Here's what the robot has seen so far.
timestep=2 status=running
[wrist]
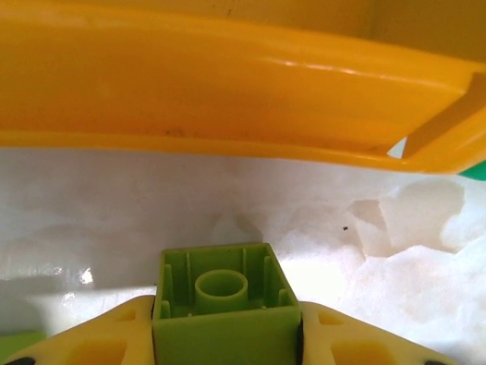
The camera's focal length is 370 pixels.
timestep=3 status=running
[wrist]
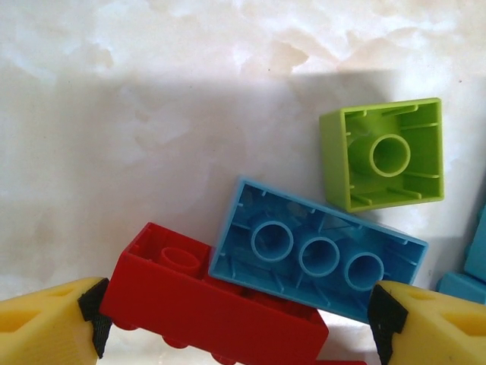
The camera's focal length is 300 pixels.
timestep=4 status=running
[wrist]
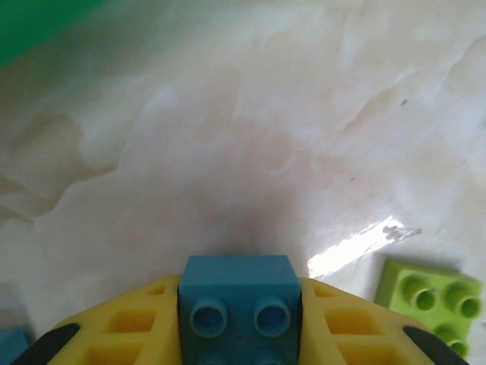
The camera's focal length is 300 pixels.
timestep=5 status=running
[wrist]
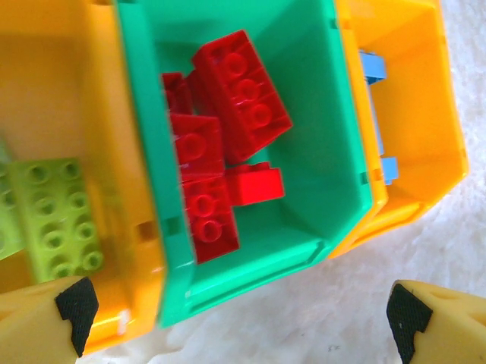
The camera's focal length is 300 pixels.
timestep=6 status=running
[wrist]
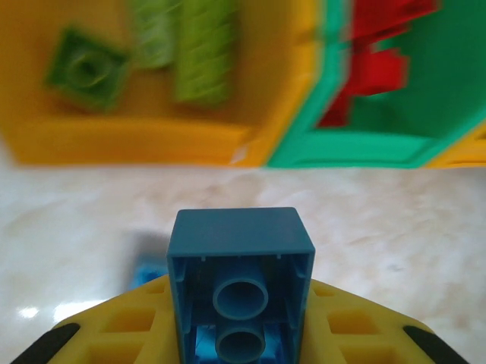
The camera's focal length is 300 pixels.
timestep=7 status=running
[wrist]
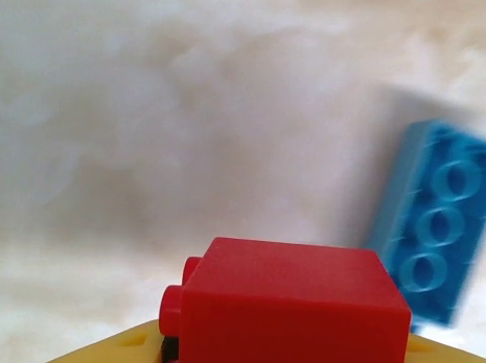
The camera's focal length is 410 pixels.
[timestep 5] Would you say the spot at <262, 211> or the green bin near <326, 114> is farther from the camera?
The spot at <262, 211>
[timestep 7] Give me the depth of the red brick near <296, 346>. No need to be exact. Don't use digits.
Fifty-six millimetres
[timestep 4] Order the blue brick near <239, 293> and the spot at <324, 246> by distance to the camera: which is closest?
The blue brick near <239, 293>
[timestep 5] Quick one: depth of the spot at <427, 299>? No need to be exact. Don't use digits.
Seventy-six millimetres
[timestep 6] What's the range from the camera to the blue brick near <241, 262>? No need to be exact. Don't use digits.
Sixty-nine millimetres
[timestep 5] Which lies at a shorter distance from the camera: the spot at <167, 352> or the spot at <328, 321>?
The spot at <167, 352>
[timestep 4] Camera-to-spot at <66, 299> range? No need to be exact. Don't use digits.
One hundred five millimetres
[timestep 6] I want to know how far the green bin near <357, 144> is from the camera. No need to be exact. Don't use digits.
One hundred seventy-two millimetres
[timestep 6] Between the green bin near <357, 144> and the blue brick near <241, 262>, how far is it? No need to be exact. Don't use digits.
One hundred thirty millimetres
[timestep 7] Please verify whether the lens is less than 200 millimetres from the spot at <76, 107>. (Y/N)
Y
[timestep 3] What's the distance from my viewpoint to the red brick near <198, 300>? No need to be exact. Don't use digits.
Eighty millimetres
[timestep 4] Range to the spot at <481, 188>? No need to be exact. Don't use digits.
One hundred nine millimetres
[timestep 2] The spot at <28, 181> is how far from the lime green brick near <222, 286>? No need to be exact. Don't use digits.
Fifty-five millimetres
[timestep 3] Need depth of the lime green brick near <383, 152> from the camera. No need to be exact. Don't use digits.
Ninety-eight millimetres
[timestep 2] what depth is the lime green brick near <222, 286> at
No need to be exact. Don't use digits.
Ninety-two millimetres
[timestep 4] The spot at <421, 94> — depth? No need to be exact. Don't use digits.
One hundred three millimetres
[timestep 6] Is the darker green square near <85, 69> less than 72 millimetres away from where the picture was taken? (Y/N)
N
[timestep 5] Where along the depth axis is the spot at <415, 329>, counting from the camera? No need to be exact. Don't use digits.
Eighty millimetres
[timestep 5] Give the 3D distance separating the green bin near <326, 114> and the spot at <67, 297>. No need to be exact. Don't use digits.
One hundred fifty-four millimetres
